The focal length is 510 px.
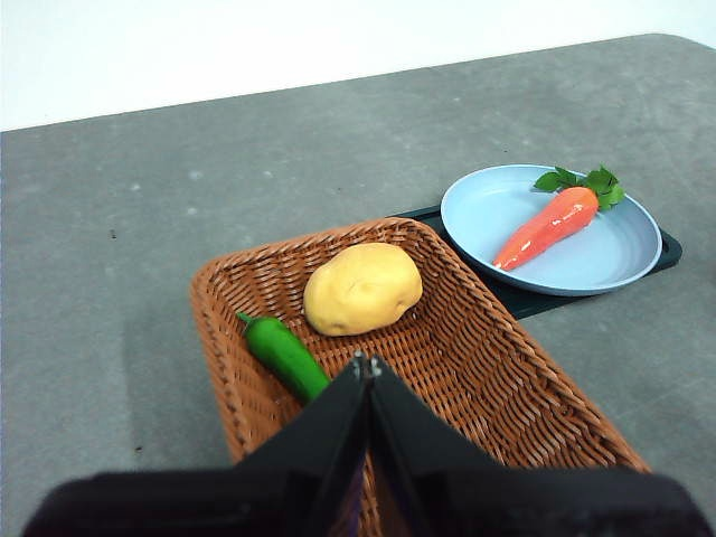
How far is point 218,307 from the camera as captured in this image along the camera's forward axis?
0.353m

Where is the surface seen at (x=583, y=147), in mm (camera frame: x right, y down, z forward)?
(277, -156, 653)

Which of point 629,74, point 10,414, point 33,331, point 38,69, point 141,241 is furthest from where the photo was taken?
point 629,74

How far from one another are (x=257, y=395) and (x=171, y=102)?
0.544 m

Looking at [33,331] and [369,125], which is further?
[369,125]

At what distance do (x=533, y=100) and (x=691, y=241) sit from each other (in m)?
0.342

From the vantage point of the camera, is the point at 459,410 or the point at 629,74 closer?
the point at 459,410

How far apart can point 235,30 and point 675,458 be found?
0.687m

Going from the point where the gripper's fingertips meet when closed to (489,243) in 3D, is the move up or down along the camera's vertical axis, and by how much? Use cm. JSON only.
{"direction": "up", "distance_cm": 5.2}

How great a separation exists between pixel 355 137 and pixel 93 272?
0.353 m

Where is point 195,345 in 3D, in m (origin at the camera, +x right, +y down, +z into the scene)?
(-0.133, 0.059, 0.395)

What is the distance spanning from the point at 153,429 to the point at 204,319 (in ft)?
0.270

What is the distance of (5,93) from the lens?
0.619 meters

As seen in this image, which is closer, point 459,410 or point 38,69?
point 459,410

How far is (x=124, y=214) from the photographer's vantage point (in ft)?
1.711

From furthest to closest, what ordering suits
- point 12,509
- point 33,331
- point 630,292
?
point 630,292 → point 33,331 → point 12,509

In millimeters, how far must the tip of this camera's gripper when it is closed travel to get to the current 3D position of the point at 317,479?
61

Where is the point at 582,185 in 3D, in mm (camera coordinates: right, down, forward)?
(218, -85, 515)

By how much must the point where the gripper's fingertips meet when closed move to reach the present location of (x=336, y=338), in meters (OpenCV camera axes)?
(-0.023, 0.026, 0.253)

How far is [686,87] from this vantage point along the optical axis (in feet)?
2.652

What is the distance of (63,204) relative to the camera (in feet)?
1.740

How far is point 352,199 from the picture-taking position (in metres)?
0.552

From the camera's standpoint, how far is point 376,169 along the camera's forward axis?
60.0cm

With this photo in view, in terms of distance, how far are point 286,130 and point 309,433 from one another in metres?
0.623

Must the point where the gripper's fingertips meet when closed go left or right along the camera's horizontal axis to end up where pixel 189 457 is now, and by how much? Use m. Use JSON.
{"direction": "left", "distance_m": 0.113}

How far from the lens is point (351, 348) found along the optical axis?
37.9 centimetres

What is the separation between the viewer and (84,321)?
0.409 metres
